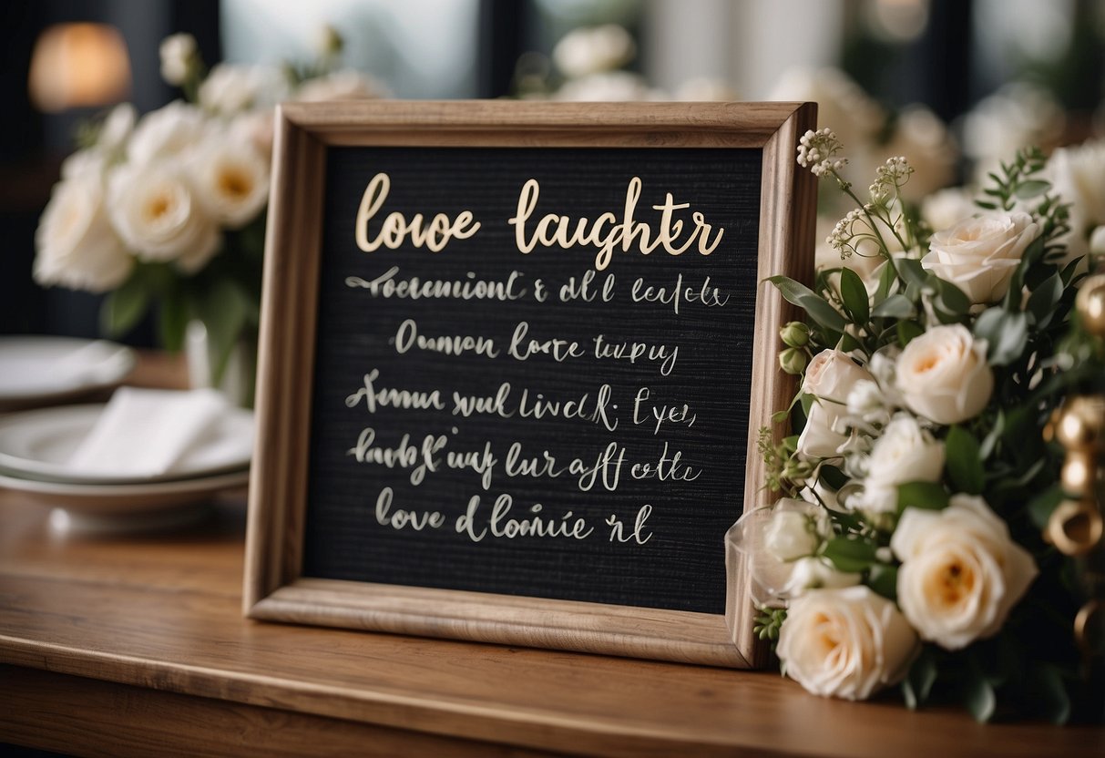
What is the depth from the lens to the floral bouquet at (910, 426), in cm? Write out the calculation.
Edge pixels: (1017, 154), (991, 720)
True size across the view ≈ 37.4 cm
Size in pixels = sqrt((1017 - 991)^2 + (720 - 154)^2) = 567 px
Focal length ≈ 950 px
Distance from the camera = focal length * true size / size in pixels = 950 * 37.4 / 567 = 62.7 cm
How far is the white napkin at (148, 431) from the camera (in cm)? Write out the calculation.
Edge pixels: (68, 469), (227, 401)
True size across the view ≈ 20.4 cm
Size in pixels = sqrt((227 - 68)^2 + (469 - 401)^2) = 173 px
Distance from the camera = focal length * true size / size in pixels = 950 * 20.4 / 173 = 112.0 cm
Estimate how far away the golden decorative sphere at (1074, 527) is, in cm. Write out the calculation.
Edge pixels: (1094, 505), (1057, 548)
True size across the view ≈ 3.4 cm
Size in pixels = sqrt((1094 - 1057)^2 + (548 - 505)^2) = 57 px
Distance from the camera = focal length * true size / size in pixels = 950 * 3.4 / 57 = 56.7 cm
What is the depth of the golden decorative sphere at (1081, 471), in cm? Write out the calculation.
Edge pixels: (1079, 451), (1079, 496)
True size across the view ≈ 2.7 cm
Size in pixels = 496 - 451 = 45 px
Distance from the camera = focal length * true size / size in pixels = 950 * 2.7 / 45 = 57.0 cm
